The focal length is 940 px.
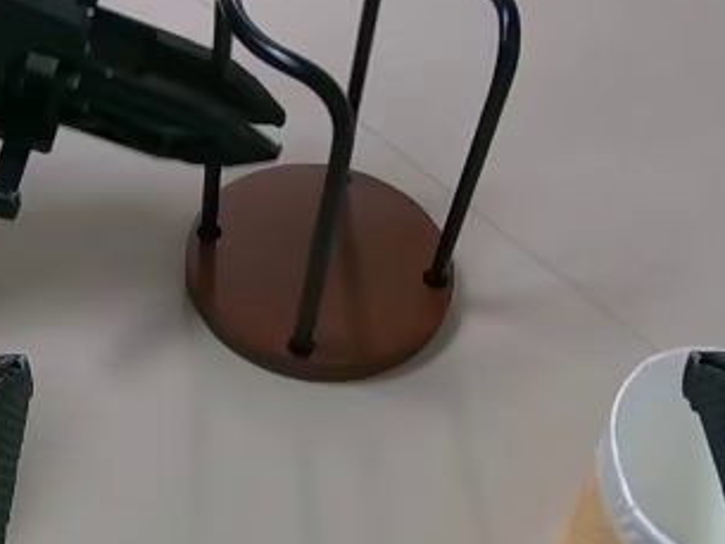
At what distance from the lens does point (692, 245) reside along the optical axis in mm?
426

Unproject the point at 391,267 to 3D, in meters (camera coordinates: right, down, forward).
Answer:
(0.011, -0.002, 0.374)

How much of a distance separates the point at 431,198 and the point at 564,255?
0.061m

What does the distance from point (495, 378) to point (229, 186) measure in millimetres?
132

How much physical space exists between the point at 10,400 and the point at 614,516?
0.184m

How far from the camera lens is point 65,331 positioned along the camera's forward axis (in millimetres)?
326

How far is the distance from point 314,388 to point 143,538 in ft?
0.272

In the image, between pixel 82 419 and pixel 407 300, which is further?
pixel 407 300

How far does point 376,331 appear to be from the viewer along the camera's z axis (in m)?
0.351

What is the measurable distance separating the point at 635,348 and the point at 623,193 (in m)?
0.089

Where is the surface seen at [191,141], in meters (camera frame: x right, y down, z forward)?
(-0.057, -0.043, 0.307)

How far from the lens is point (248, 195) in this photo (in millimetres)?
385

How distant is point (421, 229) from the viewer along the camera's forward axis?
1.290ft

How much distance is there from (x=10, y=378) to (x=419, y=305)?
0.917ft

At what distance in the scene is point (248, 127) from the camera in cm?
31.7

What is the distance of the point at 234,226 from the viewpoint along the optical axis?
0.372 meters

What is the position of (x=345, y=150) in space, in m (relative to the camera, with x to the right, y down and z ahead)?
(-0.005, -0.037, 0.290)

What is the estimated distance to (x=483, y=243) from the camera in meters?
0.401

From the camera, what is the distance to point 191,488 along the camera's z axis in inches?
11.78
